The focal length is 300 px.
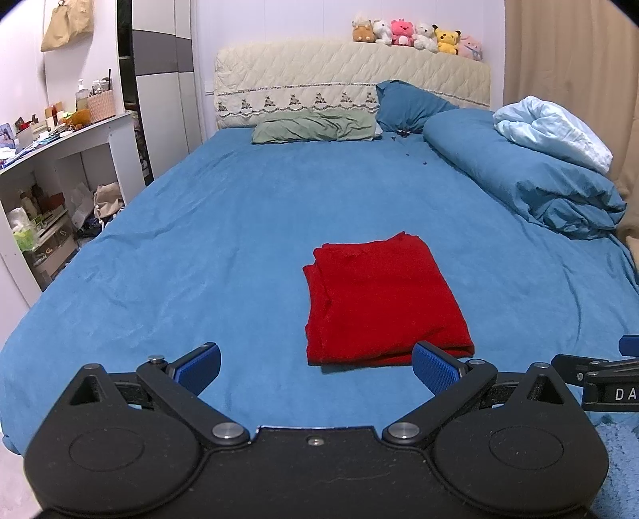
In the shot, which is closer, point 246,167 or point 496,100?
point 246,167

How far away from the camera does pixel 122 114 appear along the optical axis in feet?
2.687

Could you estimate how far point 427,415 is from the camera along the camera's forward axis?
6.6cm

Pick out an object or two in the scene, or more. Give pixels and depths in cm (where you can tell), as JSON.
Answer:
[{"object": "green pillow", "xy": [316, 128], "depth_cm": 130.2}, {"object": "blue pillow", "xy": [407, 104], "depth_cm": 141.5}, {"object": "red garment", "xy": [380, 300], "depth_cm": 41.6}, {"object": "rolled blue duvet", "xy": [527, 180], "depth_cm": 60.9}, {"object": "blue bed sheet", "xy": [200, 240], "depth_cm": 60.3}, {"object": "pale blue cloth", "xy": [555, 132]}]

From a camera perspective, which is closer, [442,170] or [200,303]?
[200,303]

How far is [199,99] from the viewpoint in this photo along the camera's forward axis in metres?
1.628

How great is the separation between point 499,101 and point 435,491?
2.094m

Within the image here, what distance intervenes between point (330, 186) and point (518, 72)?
4.135 feet

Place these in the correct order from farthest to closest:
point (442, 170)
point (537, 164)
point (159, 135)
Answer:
point (159, 135) → point (442, 170) → point (537, 164)

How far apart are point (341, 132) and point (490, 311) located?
1181 millimetres

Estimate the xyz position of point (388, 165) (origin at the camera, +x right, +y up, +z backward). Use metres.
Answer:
(0.248, 0.401, -0.987)

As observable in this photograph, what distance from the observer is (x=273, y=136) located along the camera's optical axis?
1311mm

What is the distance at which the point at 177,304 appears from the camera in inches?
17.56

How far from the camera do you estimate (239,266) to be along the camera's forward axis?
1.725 feet

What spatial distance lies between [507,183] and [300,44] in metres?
1.492

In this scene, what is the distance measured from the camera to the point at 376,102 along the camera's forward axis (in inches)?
59.89

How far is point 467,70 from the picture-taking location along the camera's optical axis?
136.9 centimetres

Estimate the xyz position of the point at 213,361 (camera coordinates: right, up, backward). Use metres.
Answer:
(-0.048, -0.038, -0.123)
